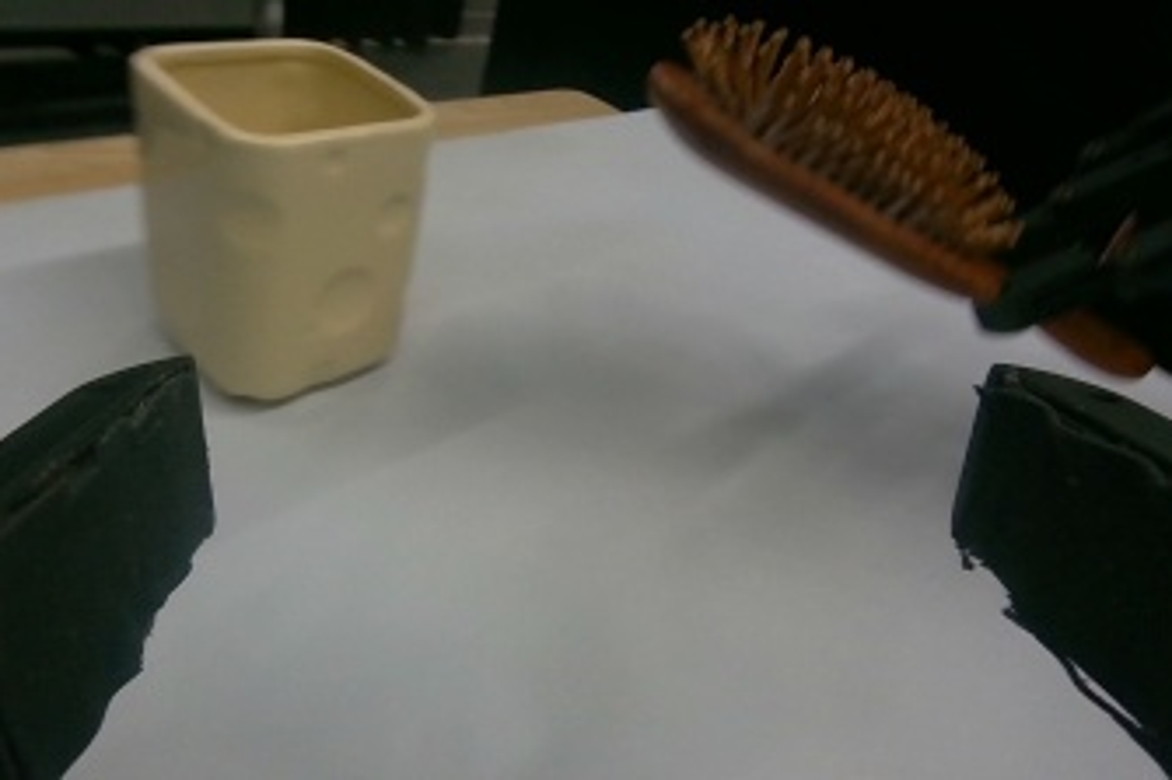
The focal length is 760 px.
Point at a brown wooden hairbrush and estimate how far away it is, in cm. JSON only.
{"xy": [792, 117], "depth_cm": 25.5}
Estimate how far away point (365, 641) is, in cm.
22.6
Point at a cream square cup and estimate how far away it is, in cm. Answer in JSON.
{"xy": [285, 138], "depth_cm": 22.5}
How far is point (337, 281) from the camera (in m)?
0.268
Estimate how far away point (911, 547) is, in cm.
31.3
